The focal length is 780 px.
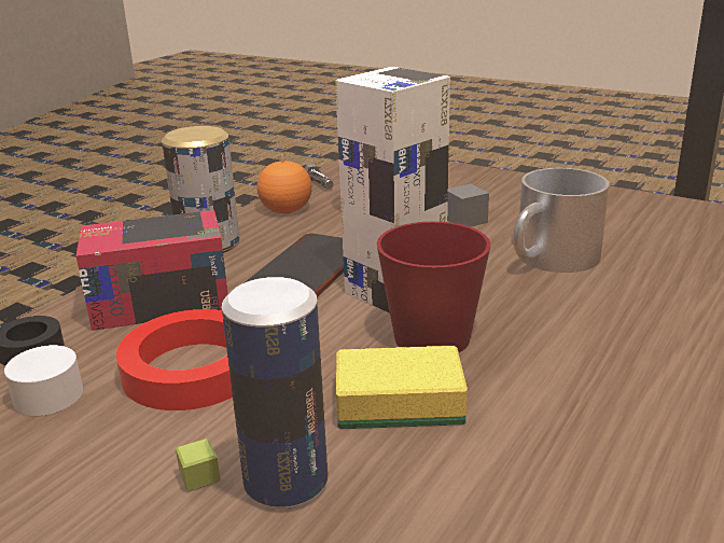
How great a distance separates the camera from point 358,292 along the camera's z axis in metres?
0.706

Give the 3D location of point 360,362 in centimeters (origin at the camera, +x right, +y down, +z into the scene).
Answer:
(-0.1, 6.5, 55.8)

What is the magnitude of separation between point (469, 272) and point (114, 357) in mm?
294

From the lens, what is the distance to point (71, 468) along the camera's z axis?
51.0 centimetres

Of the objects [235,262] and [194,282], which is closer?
[194,282]

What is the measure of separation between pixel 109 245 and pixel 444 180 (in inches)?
11.43

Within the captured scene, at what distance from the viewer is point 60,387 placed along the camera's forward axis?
0.561 meters

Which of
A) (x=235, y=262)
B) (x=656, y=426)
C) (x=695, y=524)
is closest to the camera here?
(x=695, y=524)

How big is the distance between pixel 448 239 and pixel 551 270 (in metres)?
0.154

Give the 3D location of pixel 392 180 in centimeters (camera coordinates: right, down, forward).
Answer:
(2.5, -7.3, 62.5)

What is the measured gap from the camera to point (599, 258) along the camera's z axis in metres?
0.761

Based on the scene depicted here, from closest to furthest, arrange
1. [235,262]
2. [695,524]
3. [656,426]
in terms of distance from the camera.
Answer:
1. [695,524]
2. [656,426]
3. [235,262]

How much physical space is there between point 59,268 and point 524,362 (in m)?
2.469

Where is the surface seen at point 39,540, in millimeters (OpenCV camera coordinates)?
(-188, 157, 453)

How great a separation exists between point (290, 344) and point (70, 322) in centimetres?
34.6

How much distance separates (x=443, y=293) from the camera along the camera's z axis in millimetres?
580

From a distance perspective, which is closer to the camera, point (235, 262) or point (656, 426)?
point (656, 426)

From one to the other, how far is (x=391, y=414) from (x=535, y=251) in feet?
0.918

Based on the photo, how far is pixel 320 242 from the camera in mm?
807

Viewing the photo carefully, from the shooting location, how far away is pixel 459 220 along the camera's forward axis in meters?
0.849

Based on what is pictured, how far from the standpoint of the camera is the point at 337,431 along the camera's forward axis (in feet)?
1.758

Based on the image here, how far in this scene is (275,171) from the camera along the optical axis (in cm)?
87.6

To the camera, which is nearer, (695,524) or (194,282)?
(695,524)
